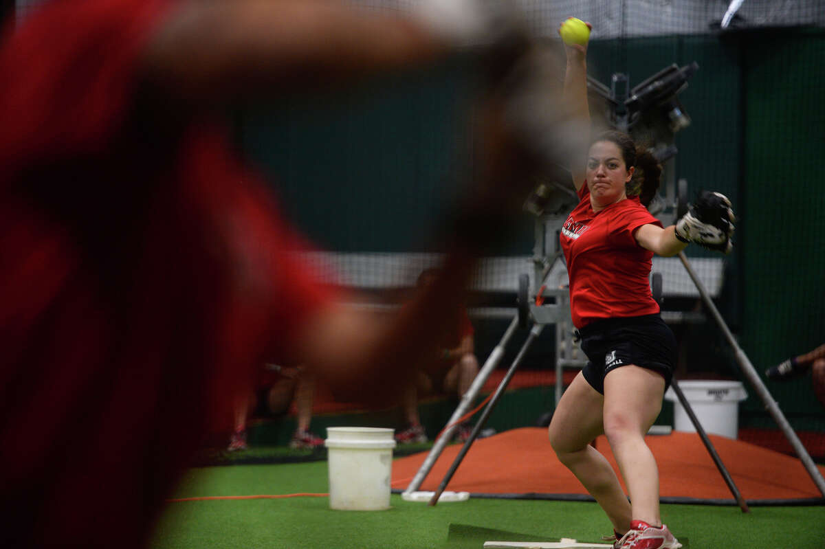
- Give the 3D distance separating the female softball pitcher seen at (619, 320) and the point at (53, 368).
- It comes to 2.51 m.
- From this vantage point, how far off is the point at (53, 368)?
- Estimated at 2.80 m.
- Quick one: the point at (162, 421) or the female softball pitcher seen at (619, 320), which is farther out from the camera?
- My answer is the female softball pitcher seen at (619, 320).
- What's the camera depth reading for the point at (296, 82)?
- Roughly 2.71 m.
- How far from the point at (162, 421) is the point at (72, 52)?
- ~0.70 m
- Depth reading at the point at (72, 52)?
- Estimated at 2.79 m.
